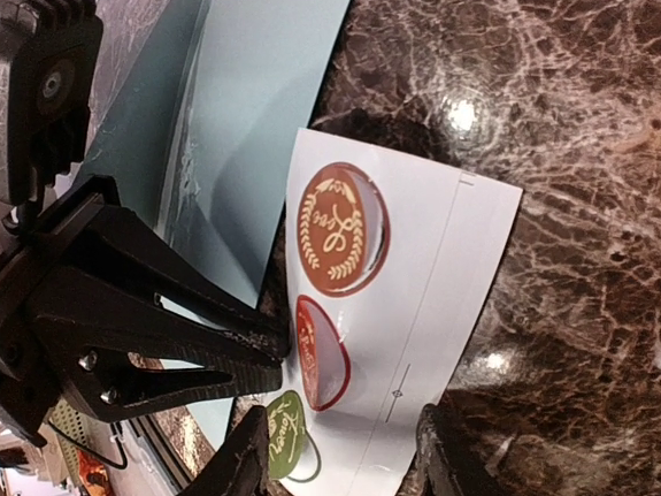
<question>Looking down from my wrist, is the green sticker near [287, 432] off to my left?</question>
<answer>Yes.</answer>
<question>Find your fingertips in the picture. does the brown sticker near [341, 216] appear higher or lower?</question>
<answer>Higher.</answer>
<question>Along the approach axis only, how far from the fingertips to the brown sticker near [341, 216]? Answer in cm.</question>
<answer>3.2 cm.</answer>
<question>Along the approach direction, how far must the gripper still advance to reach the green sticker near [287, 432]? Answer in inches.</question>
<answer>0.7 in.</answer>
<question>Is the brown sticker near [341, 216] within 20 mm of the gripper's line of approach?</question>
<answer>No.</answer>
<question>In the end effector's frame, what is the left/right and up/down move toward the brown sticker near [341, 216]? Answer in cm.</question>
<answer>0.1 cm to the left and 4.4 cm up.</answer>
